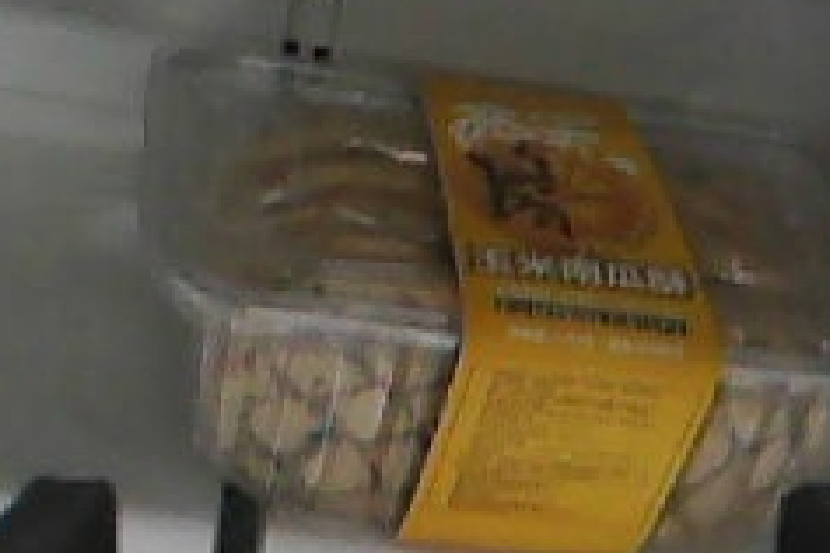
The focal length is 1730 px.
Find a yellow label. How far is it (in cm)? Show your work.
Pixel: (586, 372)
Opposite edges: (465, 313), (717, 327)
Span in pixels = √((717 − 465)² + (327 − 313)²) = 252 px
True span ≈ 7.1 cm
Depth = focal length × true span ÷ span in pixels = 1730 × 7.1 ÷ 252 = 48.7 cm
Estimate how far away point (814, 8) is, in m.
0.645
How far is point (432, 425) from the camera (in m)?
0.475
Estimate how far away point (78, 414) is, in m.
0.536
